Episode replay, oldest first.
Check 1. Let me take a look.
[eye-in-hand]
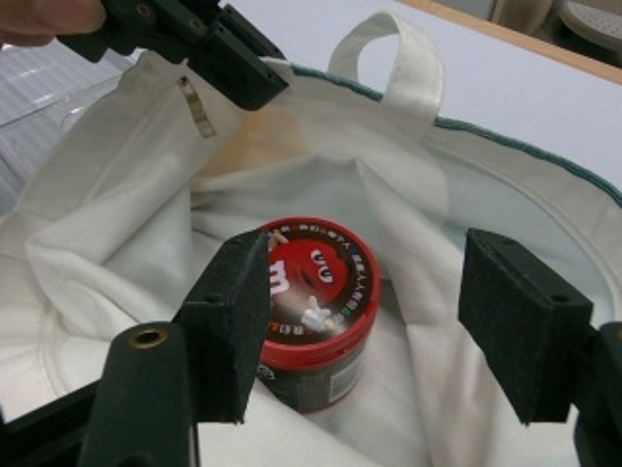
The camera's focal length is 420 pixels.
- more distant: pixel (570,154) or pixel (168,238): pixel (570,154)
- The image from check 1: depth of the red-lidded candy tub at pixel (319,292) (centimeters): 16.2
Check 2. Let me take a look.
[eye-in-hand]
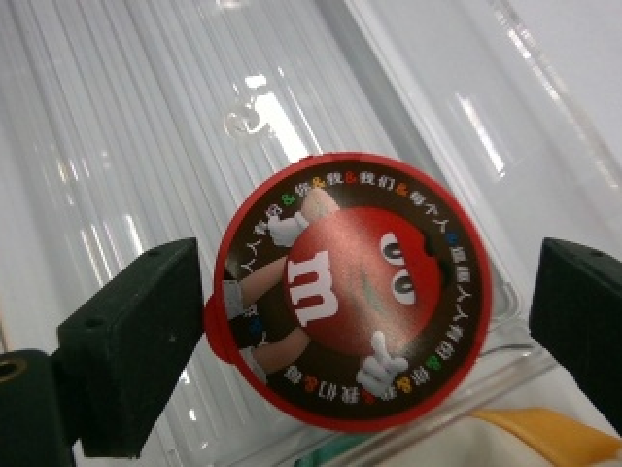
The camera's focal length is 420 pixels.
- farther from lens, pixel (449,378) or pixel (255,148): pixel (255,148)
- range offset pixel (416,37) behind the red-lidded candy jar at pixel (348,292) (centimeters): 11.7
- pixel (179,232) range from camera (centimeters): 17.9
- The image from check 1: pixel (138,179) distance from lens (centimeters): 21.2
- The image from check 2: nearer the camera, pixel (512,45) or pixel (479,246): pixel (479,246)
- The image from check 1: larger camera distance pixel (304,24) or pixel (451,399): pixel (304,24)
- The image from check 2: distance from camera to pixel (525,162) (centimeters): 19.2
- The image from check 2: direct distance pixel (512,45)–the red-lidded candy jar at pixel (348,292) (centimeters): 18.6
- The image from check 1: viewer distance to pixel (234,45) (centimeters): 17.8
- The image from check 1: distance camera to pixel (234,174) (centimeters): 25.1
